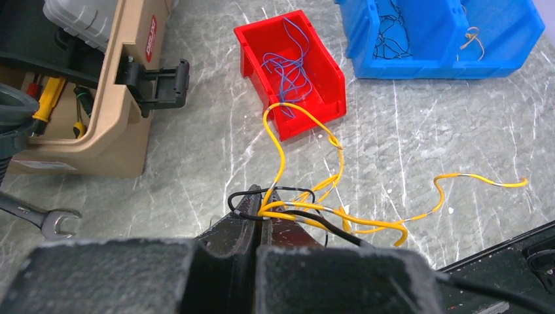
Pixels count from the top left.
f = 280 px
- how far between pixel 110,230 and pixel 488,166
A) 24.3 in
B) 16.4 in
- A
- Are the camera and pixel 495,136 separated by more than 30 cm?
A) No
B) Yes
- B
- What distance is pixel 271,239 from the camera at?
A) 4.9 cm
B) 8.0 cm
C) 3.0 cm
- B
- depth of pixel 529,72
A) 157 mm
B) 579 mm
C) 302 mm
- B
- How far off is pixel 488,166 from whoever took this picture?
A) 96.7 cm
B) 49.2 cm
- B
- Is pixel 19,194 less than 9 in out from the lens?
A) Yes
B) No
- B
